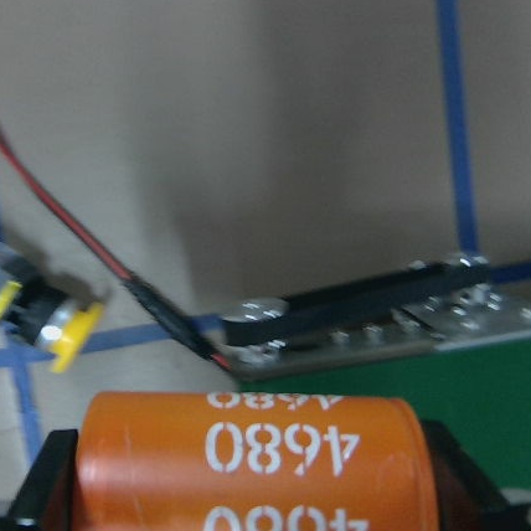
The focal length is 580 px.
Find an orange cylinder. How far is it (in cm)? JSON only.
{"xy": [215, 462], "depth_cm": 12.7}
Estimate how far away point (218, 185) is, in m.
0.306
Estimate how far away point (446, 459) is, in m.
0.127
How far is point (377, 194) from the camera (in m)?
0.305
